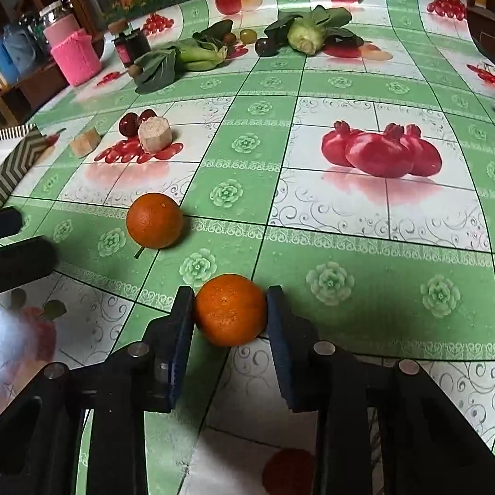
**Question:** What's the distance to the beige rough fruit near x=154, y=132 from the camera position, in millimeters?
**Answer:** Somewhere near 211 mm.

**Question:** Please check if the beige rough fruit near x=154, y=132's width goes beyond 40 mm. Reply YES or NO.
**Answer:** NO

